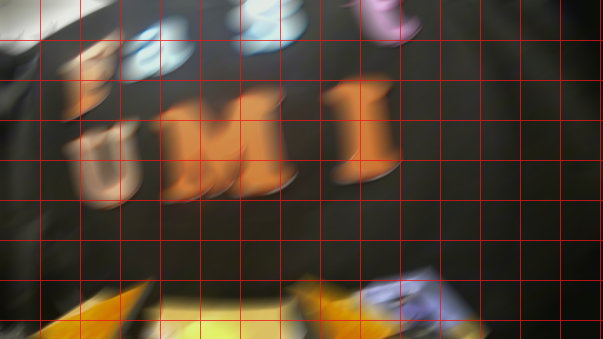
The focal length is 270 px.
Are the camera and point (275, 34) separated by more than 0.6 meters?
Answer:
Yes.
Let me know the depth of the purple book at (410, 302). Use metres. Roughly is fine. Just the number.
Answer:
0.53
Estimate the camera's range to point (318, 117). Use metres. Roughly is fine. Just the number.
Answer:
0.86
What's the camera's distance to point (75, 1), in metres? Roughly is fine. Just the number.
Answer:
0.87
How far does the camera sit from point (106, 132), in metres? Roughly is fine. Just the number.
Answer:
0.84
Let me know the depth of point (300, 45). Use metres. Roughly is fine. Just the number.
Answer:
0.86
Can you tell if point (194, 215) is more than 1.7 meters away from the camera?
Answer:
No.
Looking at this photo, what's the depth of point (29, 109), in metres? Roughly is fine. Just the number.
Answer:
0.80
